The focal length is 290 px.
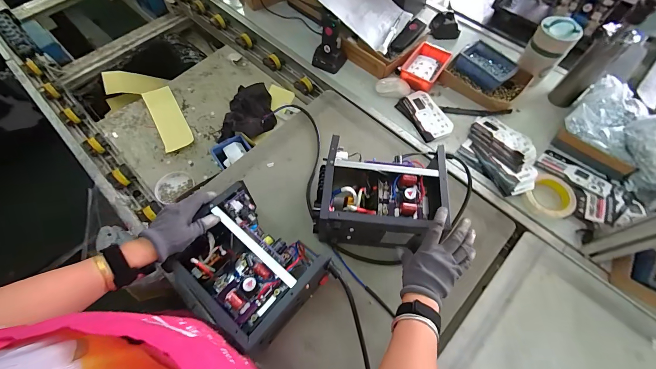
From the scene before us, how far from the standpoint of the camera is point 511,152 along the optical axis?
0.724 m

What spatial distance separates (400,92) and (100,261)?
747 mm

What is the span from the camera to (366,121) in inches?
31.12

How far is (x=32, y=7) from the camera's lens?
118.5cm

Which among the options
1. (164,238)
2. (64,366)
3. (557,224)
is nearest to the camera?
(64,366)

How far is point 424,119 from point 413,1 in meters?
0.497

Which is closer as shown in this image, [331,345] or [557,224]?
[331,345]

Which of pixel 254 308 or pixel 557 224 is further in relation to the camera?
pixel 557 224

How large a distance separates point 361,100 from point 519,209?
1.567 ft

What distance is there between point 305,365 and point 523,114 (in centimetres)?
83.5

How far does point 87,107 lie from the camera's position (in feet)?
3.373

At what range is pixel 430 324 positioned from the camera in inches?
16.05

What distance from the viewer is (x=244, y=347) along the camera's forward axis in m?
0.429

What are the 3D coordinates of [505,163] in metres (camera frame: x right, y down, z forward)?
(0.427, -0.050, 0.706)

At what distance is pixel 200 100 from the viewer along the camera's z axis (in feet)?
3.103

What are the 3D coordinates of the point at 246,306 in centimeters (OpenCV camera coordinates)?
(-13.3, 19.8, 47.5)

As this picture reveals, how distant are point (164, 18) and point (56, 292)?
44.10 inches

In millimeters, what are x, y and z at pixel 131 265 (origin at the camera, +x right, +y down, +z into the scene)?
(-289, 119, 430)

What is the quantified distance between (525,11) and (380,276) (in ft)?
3.445

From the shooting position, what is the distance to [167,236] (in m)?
0.458

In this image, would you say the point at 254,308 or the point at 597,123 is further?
the point at 597,123

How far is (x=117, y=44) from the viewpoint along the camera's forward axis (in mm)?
1068

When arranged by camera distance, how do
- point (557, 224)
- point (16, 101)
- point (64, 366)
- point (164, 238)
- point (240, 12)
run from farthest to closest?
1. point (16, 101)
2. point (240, 12)
3. point (557, 224)
4. point (164, 238)
5. point (64, 366)
